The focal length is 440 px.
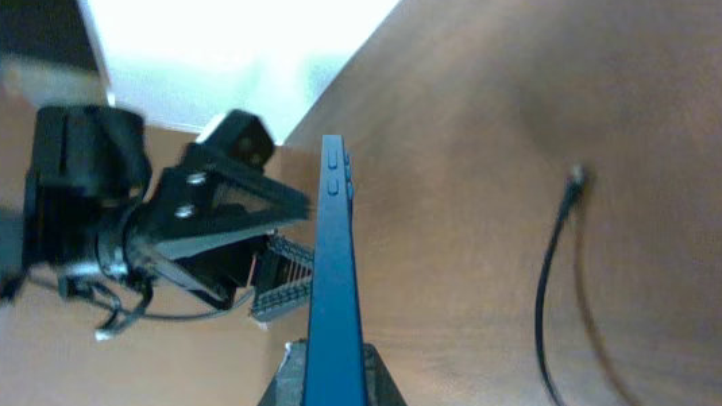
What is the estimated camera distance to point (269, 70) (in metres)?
0.71

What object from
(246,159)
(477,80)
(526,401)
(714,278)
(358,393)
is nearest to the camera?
(358,393)

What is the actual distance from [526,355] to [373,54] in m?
0.43

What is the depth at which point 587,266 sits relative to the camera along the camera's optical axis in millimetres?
258

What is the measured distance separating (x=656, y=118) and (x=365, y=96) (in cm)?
39.9

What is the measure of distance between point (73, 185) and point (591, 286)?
0.33 m

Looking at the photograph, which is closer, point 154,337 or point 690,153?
point 690,153

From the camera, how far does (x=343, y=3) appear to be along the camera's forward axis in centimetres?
56.1

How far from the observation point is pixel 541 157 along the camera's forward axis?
29.9 cm

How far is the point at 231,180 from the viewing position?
0.25m

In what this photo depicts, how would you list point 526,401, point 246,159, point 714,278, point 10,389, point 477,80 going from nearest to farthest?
point 714,278
point 526,401
point 246,159
point 477,80
point 10,389

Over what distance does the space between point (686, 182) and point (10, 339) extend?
99.3cm

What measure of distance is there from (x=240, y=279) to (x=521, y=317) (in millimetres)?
198

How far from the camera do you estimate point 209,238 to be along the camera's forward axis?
0.750 ft

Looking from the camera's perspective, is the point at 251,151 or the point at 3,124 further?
the point at 3,124

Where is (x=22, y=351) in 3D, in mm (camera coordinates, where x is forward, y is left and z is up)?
(763, 616, -270)

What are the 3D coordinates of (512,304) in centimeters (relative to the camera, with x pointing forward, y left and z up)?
(30.7, -10.4, -7.0)

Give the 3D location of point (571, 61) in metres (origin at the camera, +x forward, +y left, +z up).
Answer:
(0.287, -0.135, 0.091)

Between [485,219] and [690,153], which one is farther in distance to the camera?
[485,219]

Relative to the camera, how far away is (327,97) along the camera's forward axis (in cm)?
73.6

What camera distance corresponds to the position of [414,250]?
1.416 feet

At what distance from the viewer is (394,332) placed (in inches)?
17.52

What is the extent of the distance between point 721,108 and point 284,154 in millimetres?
841
